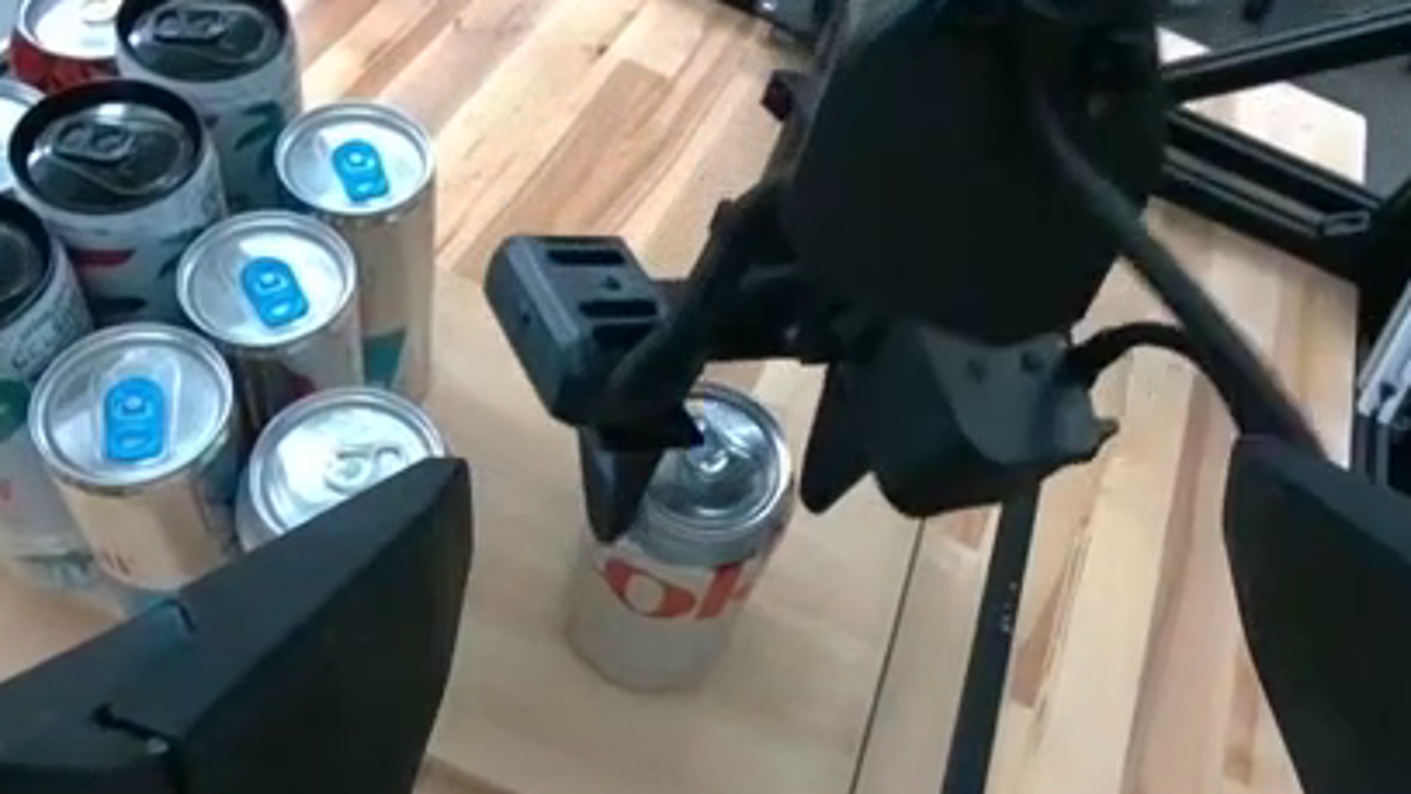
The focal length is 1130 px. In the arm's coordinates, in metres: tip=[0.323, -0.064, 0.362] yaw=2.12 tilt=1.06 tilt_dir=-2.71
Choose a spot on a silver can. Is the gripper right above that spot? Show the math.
Silver can: at (344, 438)
Where the gripper would land: below the picture
Offset right in the picture ≈ -0.078 m
Offset up in the picture ≈ 0.130 m
Picture right, in the arm's axes = (cos(yaw), sin(yaw)) = (cos(2.12), sin(2.12)) = (-0.522, 0.853)
Picture up, in the arm's axes = (-sin(yaw), cos(yaw)) = (-0.853, -0.522)
Move = offset right × picture right + offset up × picture up = -0.078 × (-0.522, 0.853) + 0.130 × (-0.853, -0.522) = (-0.070, -0.134) m
Target = tip + move = (0.323, -0.064) + (-0.070, -0.134) = (0.253, -0.198) m
Length of the move = √((-0.070)² + (-0.134)²) = 0.151 m
Lined up (within 0.02 m)? 0.151 ≥ 0.02, so no
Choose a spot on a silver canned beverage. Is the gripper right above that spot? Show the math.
Silver canned beverage: at (136, 431)
Where the gripper would land: below the picture
Offset right in the picture ≈ -0.131 m
Offset up in the picture ≈ 0.116 m
Picture right, in the arm's axes = (cos(yaw), sin(yaw)) = (cos(2.12), sin(2.12)) = (-0.522, 0.853)
Picture up, in the arm's axes = (-sin(yaw), cos(yaw)) = (-0.853, -0.522)
Move = offset right × picture right + offset up × picture up = -0.131 × (-0.522, 0.853) + 0.116 × (-0.853, -0.522) = (-0.031, -0.172) m
Target = tip + move = (0.323, -0.064) + (-0.031, -0.172) = (0.292, -0.236) m
Length of the move = √((-0.031)² + (-0.172)²) = 0.175 m
Lined up (within 0.02 m)? 0.175 ≥ 0.02, so no
